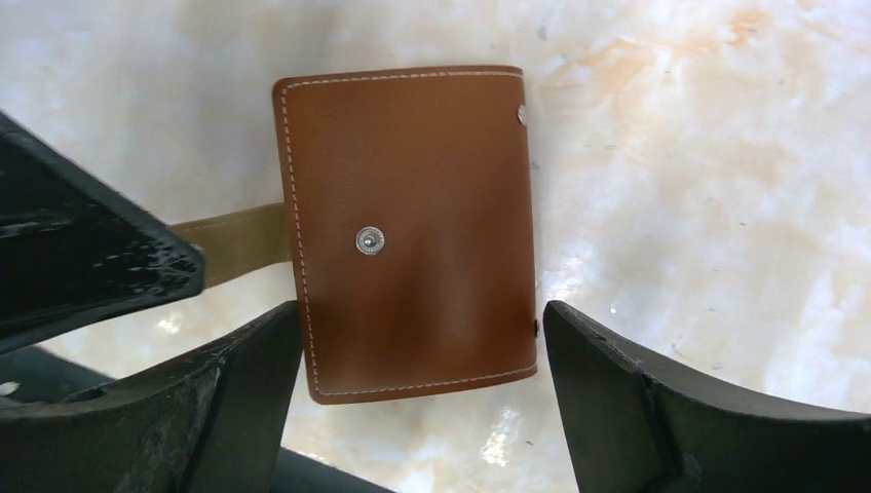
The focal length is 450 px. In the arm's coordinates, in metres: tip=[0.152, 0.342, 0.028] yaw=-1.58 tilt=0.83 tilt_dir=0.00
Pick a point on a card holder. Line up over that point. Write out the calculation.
Card holder: at (404, 153)
Going straight down, the gripper lands at: (424, 310)
Gap right in the picture: about -0.006 m
Gap up in the picture: about 0.051 m
Picture right, in the arm's axes = (cos(yaw), sin(yaw)) = (cos(-1.58), sin(-1.58)) = (-0.009, -1.000)
Picture up, in the arm's axes = (-sin(yaw), cos(yaw)) = (1.000, -0.009)
Move = gap right * picture right + gap up * picture up = -0.006 * (-0.009, -1.000) + 0.051 * (1.000, -0.009) = (0.051, 0.006) m
Goal = tip + move = (0.152, 0.342) + (0.051, 0.006) = (0.203, 0.348) m
Distance to move = sqrt(0.051^2 + 0.006^2) = 0.051 m
Lined up already (within 0.02 m)? 0.051 >= 0.02, so no
